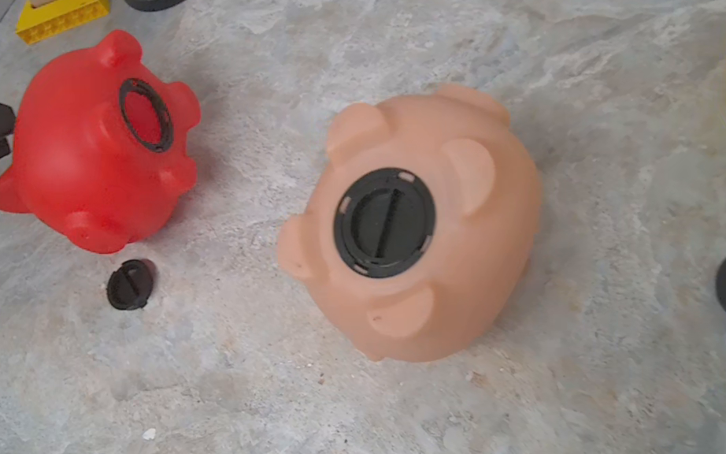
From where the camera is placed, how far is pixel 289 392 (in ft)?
0.989

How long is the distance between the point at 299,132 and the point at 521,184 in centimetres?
19.4

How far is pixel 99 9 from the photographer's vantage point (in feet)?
1.635

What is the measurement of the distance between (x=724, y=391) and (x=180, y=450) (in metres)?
0.286

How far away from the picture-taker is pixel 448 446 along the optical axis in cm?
26.8

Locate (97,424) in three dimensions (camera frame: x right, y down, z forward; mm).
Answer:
(-177, 122, 324)

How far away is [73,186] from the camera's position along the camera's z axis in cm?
30.2

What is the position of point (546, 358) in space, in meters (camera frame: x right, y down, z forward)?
(0.092, 0.065, 0.275)

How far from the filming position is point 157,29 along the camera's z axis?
475mm

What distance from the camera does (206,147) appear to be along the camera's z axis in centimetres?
40.0

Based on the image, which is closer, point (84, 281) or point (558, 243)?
point (558, 243)

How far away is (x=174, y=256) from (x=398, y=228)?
20.5cm

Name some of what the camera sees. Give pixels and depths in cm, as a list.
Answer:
- black plug (132,286): 35.7 cm
- peach-pink piggy bank (410,227): 22.3 cm

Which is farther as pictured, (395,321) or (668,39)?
(668,39)

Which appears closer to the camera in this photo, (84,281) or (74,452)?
(74,452)

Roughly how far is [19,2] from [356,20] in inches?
15.51

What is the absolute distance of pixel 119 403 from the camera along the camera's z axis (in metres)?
0.327

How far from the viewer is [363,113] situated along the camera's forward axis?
0.758 ft
